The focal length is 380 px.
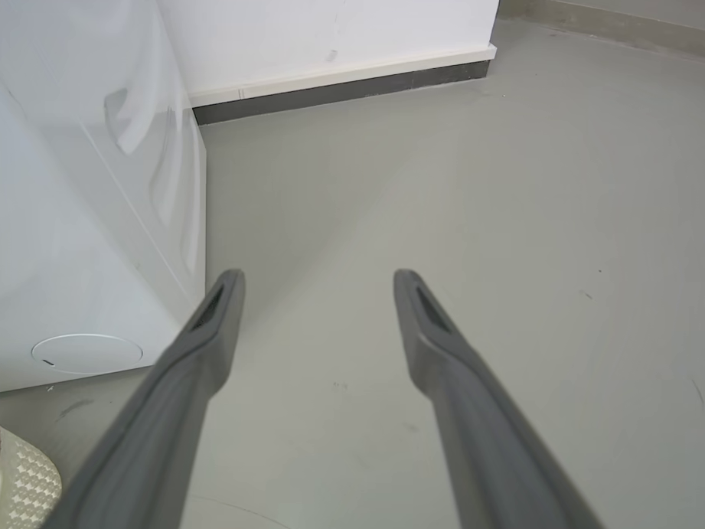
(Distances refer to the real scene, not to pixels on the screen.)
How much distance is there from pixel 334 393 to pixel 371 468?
0.097 meters

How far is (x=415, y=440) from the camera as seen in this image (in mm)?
456

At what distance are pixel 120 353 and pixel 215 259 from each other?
23.1 centimetres

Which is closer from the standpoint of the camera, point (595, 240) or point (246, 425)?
point (246, 425)

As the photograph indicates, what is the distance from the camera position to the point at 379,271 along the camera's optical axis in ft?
1.982

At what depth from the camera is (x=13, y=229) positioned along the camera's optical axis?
0.821 ft

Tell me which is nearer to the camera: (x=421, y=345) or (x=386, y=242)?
(x=421, y=345)

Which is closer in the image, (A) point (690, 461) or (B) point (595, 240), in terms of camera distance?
(A) point (690, 461)

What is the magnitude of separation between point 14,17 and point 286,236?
18.50 inches

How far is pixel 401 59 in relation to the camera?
85.7 centimetres

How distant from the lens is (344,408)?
47.8 cm

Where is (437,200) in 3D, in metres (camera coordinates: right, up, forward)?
(0.150, 0.116, 0.699)

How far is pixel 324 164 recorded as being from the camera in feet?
2.505

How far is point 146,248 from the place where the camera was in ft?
1.161

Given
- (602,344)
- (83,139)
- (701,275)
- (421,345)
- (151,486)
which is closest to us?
(151,486)

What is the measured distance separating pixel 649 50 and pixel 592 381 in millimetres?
1007

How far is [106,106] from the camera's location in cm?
31.5

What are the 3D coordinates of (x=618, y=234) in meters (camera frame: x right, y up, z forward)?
(0.429, 0.049, 0.652)

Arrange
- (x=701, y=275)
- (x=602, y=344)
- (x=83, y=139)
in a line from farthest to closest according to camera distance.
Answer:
(x=701, y=275) → (x=602, y=344) → (x=83, y=139)

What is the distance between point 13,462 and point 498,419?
0.443 metres

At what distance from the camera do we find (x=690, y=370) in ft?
1.676

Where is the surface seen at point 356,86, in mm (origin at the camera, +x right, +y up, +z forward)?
(7, 414, 876)

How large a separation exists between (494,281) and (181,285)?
1.471 ft
